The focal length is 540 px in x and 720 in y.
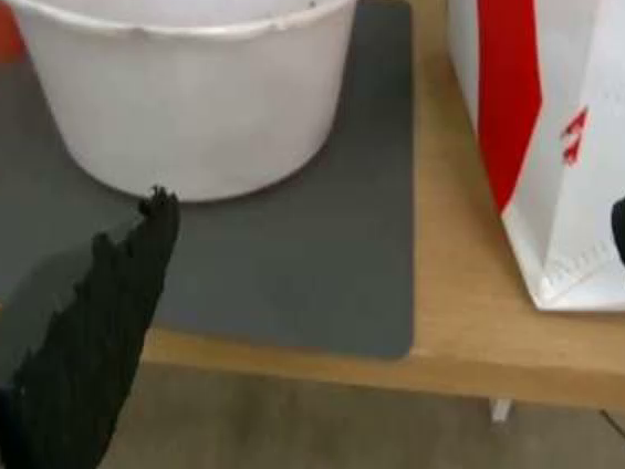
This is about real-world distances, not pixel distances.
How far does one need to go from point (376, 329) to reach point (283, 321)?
50mm

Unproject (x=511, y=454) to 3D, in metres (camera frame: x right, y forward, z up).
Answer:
(0.437, 1.155, -0.361)

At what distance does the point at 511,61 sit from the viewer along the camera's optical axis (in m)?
0.272

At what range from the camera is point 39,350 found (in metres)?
0.080

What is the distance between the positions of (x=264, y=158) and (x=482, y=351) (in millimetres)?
154

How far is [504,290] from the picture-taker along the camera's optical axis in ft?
1.004

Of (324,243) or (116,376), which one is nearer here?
(116,376)

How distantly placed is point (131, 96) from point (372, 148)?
0.576 feet

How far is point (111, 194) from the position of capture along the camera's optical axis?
0.346 m

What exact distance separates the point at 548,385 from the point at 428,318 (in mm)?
67

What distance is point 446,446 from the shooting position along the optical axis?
1.163 metres

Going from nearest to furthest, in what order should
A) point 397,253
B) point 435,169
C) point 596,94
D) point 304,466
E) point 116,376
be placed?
point 116,376 → point 596,94 → point 397,253 → point 435,169 → point 304,466

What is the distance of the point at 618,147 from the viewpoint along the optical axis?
9.61 inches

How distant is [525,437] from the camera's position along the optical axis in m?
1.181

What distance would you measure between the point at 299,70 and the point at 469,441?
1.016 meters

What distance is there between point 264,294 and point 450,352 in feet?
0.338

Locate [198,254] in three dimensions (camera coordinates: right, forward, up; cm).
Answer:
(-6.5, 31.7, -0.9)

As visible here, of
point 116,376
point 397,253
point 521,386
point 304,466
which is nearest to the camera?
point 116,376

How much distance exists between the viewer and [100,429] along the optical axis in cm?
9.6

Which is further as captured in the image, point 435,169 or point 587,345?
point 435,169

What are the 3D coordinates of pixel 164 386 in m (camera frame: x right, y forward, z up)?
(-0.327, 1.237, -0.254)

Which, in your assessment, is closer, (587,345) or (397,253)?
(587,345)

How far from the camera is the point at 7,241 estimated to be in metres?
0.316
